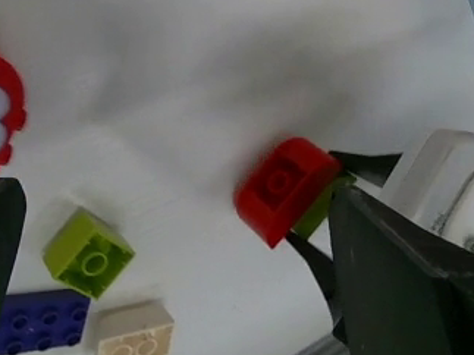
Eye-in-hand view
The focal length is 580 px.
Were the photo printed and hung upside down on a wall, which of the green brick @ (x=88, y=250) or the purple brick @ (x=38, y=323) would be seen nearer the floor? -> The green brick.
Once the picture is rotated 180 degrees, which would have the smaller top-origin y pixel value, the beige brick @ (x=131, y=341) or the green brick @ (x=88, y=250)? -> The beige brick.
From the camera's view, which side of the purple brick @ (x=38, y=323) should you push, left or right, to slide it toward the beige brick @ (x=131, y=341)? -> Left.
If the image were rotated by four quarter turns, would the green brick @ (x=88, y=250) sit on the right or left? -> Left.
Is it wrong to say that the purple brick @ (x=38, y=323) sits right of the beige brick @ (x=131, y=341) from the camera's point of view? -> Yes.
